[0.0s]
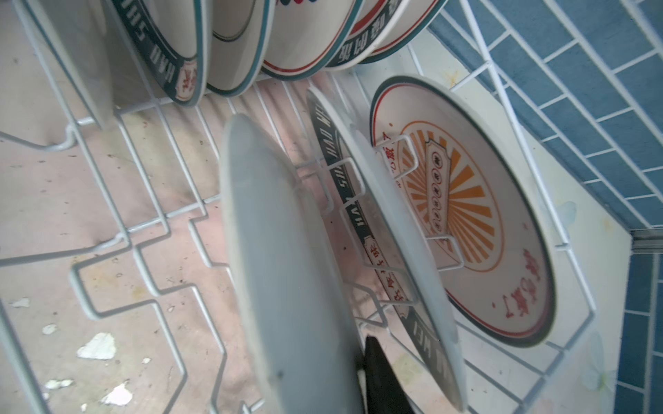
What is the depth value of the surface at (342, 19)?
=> about 13.8 cm
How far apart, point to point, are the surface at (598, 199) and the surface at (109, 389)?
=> about 74.2 cm
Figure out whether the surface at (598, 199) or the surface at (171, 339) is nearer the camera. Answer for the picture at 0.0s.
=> the surface at (171, 339)
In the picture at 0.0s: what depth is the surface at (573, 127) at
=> about 37.0 cm
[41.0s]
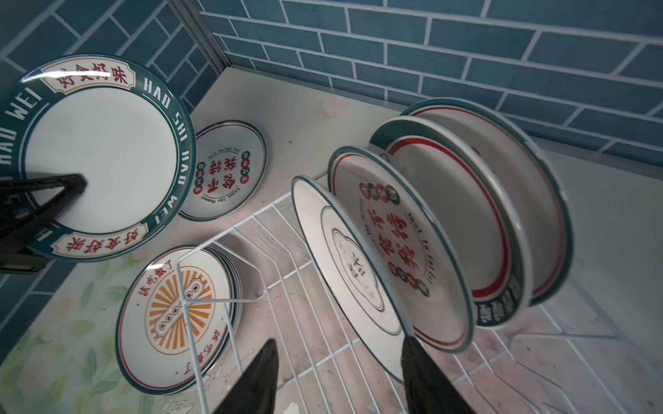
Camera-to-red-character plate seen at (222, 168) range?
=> about 43.5 cm
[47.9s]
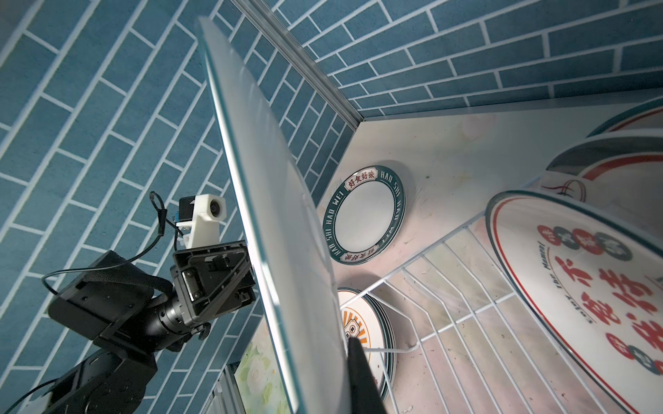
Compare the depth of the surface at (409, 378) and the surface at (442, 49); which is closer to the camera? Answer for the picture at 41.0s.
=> the surface at (409, 378)
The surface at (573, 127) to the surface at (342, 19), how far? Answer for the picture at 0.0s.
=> about 43.8 cm
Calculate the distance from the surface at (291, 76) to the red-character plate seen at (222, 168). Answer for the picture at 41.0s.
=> about 26.4 cm
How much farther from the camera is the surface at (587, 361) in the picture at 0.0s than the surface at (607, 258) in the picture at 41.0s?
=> 6.4 cm
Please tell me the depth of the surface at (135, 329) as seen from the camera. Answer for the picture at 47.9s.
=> about 25.2 cm
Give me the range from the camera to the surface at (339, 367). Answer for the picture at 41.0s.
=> about 30.1 cm
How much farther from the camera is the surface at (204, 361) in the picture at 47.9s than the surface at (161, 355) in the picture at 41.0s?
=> 27.0 cm
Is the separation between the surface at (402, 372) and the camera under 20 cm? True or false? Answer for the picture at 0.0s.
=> false
